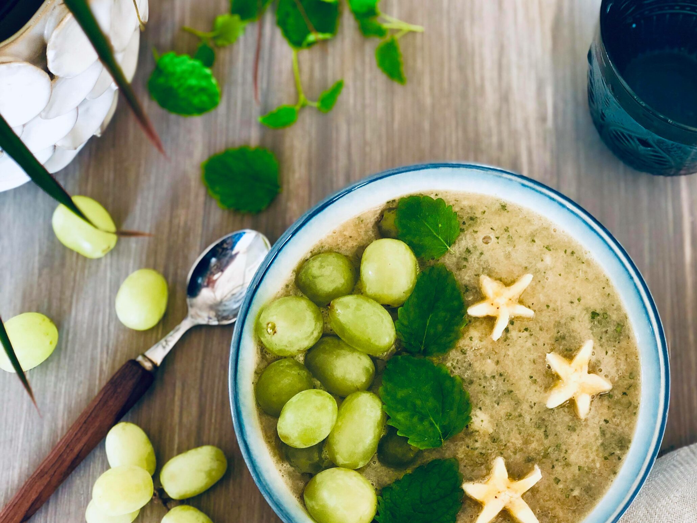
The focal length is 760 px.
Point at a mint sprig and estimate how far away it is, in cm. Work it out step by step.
Location: (423, 401)
Endpoints: (388, 361), (455, 434)
Size in pixels = √((455 − 388)² + (434 − 361)²) = 99 px
Actual size ≈ 3.2 cm
Depth = focal length × actual size ÷ size in pixels = 760 × 3.2 ÷ 99 = 24.6 cm
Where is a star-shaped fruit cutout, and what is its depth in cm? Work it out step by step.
Location: (576, 381)
Endpoints: (581, 418), (583, 343)
Size in pixels = √((583 − 581)² + (418 − 343)²) = 75 px
Actual size ≈ 2.5 cm
Depth = focal length × actual size ÷ size in pixels = 760 × 2.5 ÷ 75 = 25.3 cm
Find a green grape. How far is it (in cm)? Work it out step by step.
Location: (356, 430)
Endpoints: (342, 467), (370, 393)
Size in pixels = √((370 − 342)² + (467 − 393)²) = 79 px
Actual size ≈ 2.5 cm
Depth = focal length × actual size ÷ size in pixels = 760 × 2.5 ÷ 79 = 24.1 cm
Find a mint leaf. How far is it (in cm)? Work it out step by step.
Location: (432, 313)
Endpoints: (421, 354), (444, 265)
Size in pixels = √((444 − 421)² + (354 − 265)²) = 92 px
Actual size ≈ 3.1 cm
Depth = focal length × actual size ÷ size in pixels = 760 × 3.1 ÷ 92 = 25.6 cm
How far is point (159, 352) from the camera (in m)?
0.287
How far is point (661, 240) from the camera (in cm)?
30.3
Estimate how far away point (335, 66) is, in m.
0.311
